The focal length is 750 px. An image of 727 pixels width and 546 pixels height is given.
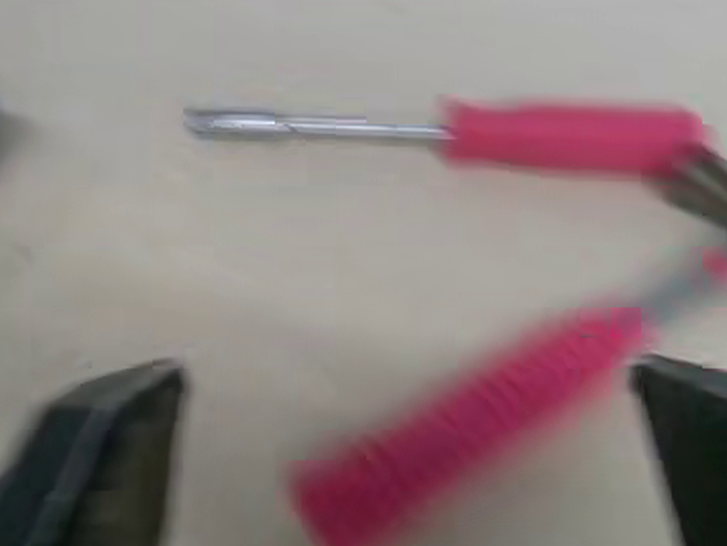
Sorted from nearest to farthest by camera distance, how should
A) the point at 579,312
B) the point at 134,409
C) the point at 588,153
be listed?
the point at 134,409 → the point at 579,312 → the point at 588,153

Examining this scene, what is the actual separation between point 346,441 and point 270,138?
0.423 feet

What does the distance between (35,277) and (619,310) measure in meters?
0.160

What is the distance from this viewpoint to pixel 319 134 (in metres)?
0.267

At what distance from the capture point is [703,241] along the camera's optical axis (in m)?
0.233

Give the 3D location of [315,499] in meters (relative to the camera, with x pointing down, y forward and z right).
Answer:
(0.047, 0.152, -0.010)

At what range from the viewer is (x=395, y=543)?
0.149m

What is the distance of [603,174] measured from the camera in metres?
0.257

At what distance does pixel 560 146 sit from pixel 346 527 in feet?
0.514

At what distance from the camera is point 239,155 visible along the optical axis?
0.839 ft

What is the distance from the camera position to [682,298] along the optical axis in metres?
0.212

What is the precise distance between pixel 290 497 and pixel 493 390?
5.3 cm

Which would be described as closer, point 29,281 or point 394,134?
point 29,281

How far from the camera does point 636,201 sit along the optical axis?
0.815ft

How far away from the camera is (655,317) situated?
0.674 ft

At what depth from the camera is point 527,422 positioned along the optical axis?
0.547 ft

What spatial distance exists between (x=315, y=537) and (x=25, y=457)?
0.302ft

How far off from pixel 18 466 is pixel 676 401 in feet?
0.238

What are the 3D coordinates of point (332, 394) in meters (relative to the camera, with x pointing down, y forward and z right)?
(0.030, 0.181, -0.008)

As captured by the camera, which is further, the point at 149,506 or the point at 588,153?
the point at 588,153

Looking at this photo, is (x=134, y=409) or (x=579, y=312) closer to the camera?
(x=134, y=409)

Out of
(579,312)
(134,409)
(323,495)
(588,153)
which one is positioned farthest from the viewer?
(588,153)

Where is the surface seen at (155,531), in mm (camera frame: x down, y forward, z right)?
(29, 81, -24)
